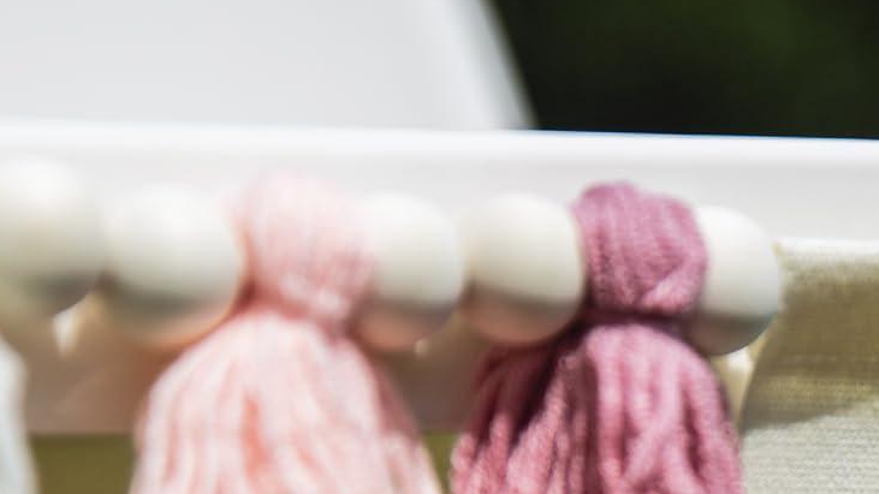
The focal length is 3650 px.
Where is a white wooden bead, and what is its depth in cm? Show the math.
Position in the image: (30, 242)
Endpoints: (28, 323), (33, 160)
Apparent size = √((33 - 28)² + (323 - 160)²) = 163 px
Actual size ≈ 1.8 cm
Distance = focal length · actual size / apparent size = 3650 · 1.8 / 163 = 40.3 cm
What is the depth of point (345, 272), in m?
0.414
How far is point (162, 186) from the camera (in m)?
0.416
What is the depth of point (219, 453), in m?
0.408
